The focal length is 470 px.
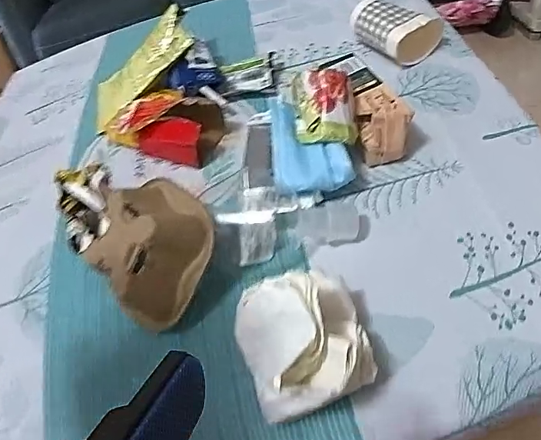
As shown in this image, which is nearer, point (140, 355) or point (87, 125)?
point (140, 355)

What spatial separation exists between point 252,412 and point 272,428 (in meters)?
0.02

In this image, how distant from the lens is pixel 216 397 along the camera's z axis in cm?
27.0

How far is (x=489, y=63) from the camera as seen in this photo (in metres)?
1.46

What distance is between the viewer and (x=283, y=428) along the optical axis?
250 mm

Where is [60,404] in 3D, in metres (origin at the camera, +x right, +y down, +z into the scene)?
(-0.150, 0.119, 0.282)

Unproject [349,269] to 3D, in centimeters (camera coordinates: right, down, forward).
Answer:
(5.1, 3.3, 30.5)

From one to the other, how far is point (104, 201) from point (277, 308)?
0.15 m

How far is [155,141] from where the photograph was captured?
402 mm

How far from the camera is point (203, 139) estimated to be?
0.41 metres

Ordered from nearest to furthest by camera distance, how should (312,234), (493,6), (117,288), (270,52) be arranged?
(117,288), (312,234), (270,52), (493,6)

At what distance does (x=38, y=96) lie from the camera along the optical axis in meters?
0.55

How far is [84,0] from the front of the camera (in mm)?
1519

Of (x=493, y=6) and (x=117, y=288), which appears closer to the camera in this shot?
(x=117, y=288)

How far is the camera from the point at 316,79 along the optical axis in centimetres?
34.0

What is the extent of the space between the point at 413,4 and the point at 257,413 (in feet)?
1.65

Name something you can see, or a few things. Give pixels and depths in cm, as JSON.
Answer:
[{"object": "brown paper bag", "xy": [159, 251], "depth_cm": 29.0}, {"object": "crumpled white paper", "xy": [305, 344], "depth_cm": 22.1}]

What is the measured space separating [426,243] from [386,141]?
0.09 meters
